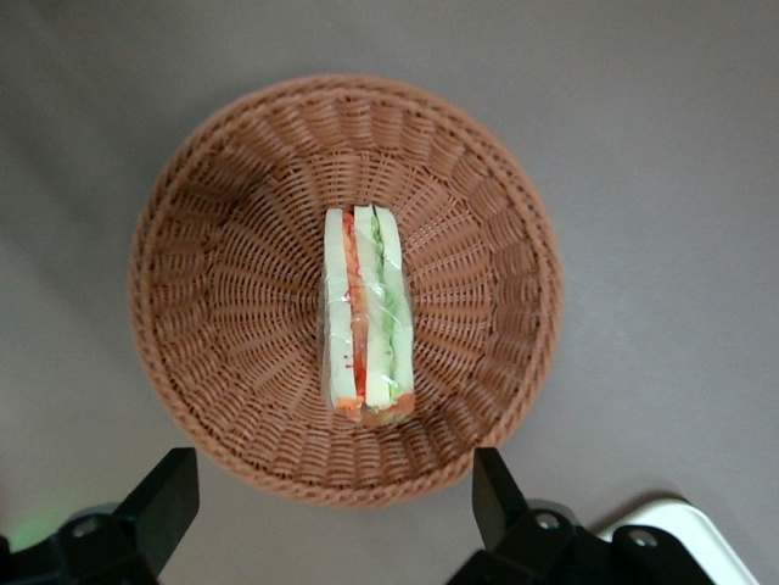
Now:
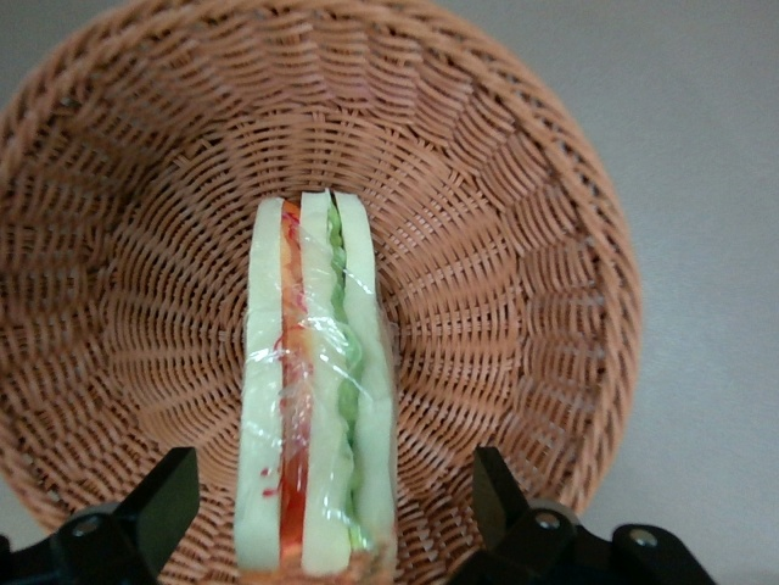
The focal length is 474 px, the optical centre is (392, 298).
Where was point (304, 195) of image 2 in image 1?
[356, 208]
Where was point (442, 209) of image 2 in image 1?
[443, 220]
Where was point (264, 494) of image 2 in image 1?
[346, 366]
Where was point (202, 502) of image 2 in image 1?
[271, 414]
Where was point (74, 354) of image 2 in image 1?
[192, 307]
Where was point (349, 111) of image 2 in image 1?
[386, 155]
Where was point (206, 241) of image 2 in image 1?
[286, 235]
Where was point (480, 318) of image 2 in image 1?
[465, 293]
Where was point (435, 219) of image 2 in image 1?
[438, 227]
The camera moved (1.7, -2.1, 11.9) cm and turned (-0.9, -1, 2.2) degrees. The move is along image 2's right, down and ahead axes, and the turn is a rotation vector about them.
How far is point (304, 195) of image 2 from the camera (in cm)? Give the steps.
Same point in image 1: (356, 208)
Lens distortion: small
With the camera's turn undone = (356, 208) rotated by (0.9, 1, -2.2) degrees = (361, 202)
Parallax in x = 361 − 304 = 57 px
Pixels from centre = 361 − 392 = -31 px
Depth = (focal length × move right − pixels from centre × move ahead) ÷ parallax = (474 × 1.7 − (-31) × 11.9) ÷ 57 = (805.8 − (-368.9)) ÷ 57 = 1174.7 ÷ 57 = 20.6 cm
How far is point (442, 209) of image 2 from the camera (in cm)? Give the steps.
Same point in image 1: (443, 220)
Lens distortion: small
With the camera's turn undone = (443, 220) rotated by (0.9, 1, -2.2) degrees = (448, 210)
Parallax in x = 448 − 442 = 6 px, too small to triangulate
Depth by eye ≈ 22.4 cm
